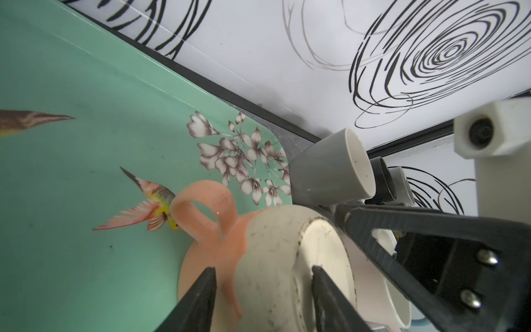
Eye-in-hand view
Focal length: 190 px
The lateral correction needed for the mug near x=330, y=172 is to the right.
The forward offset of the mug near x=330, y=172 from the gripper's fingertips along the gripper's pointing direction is 119 mm.
